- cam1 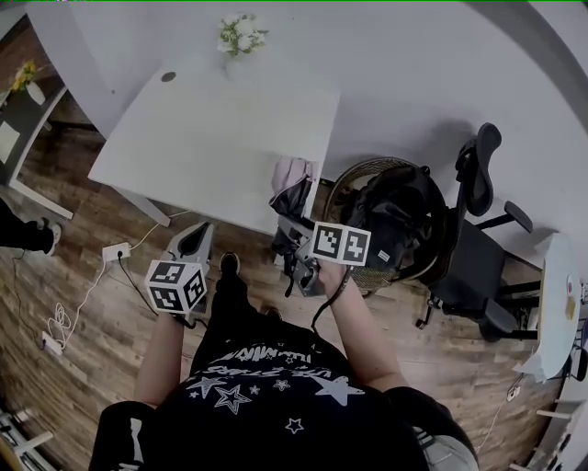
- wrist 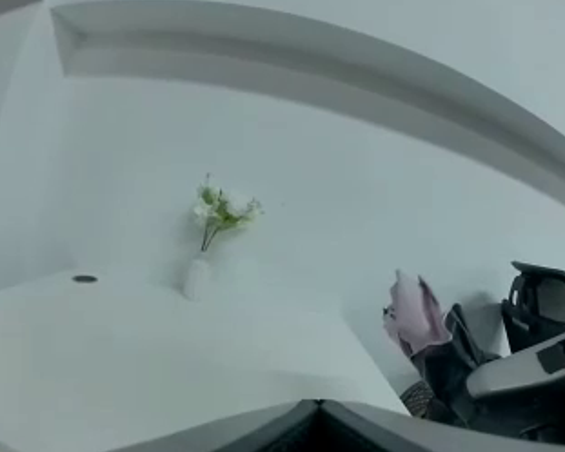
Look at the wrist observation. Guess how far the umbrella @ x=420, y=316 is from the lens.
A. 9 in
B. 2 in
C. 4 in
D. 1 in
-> A
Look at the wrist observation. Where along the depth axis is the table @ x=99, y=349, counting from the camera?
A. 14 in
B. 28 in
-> A
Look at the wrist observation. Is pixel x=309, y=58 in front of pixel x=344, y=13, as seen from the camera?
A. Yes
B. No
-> B
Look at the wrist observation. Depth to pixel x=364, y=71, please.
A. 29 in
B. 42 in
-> A
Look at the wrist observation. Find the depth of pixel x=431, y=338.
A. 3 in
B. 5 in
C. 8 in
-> C
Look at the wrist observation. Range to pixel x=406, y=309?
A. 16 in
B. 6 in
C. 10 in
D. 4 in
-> C
